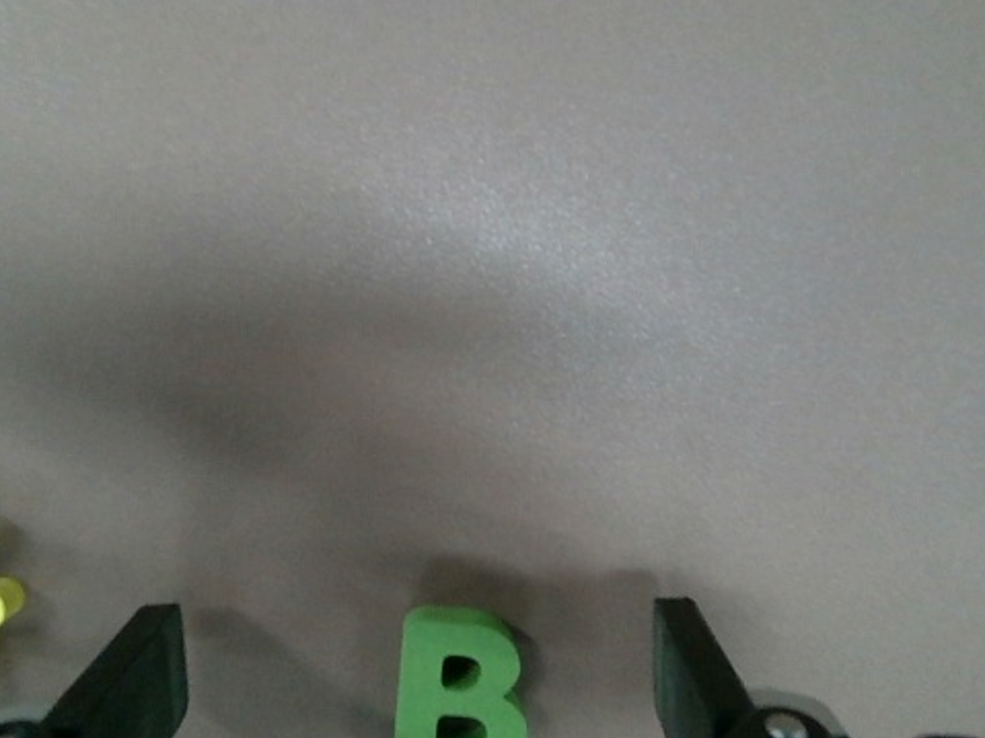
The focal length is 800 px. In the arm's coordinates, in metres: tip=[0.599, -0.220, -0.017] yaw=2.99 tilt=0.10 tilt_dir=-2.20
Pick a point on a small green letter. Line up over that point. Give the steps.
Small green letter: pixel (461, 728)
Spot straight below the gripper: (420, 615)
Error right in the image ≈ 0.008 m
Error up in the image ≈ -0.017 m
Image right, in the arm's axes = (cos(yaw), sin(yaw)) = (cos(2.99), sin(2.99)) = (-0.989, 0.151)
Image up, in the arm's axes = (-sin(yaw), cos(yaw)) = (-0.151, -0.989)
Move = error right * image right + error up * image up = 0.008 * (-0.989, 0.151) + (-0.017) * (-0.151, -0.989) = (-0.005, 0.018) m
New position = tip + move = (0.599, -0.220) + (-0.005, 0.018) = (0.594, -0.202) m
Length of the move = sqrt((-0.005)^2 + 0.018^2) = 0.019 m
Lined up already (within 0.02 m)? 0.019 < 0.02, so yes
